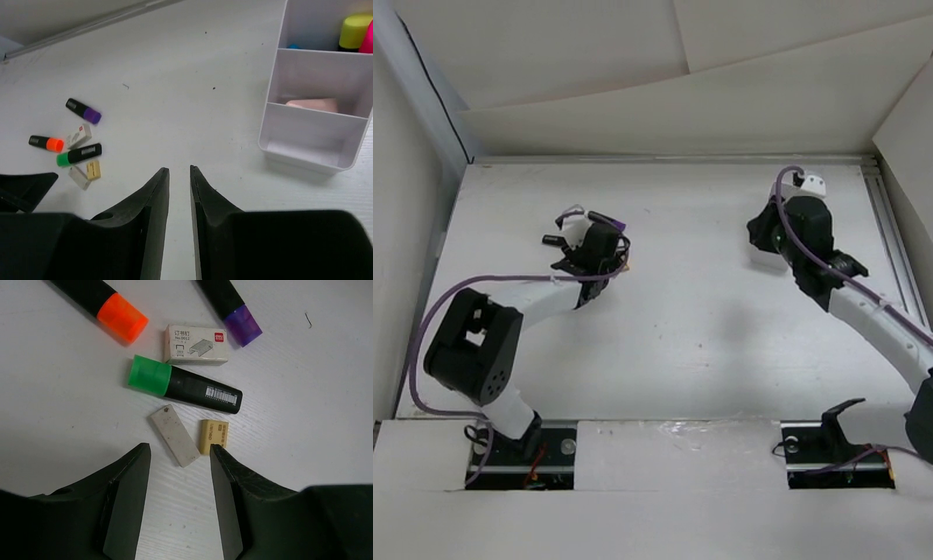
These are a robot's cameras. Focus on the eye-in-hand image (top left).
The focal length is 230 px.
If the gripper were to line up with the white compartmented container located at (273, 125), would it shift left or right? Looks like right.
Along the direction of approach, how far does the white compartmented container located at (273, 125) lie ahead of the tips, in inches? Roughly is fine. About 5 in.
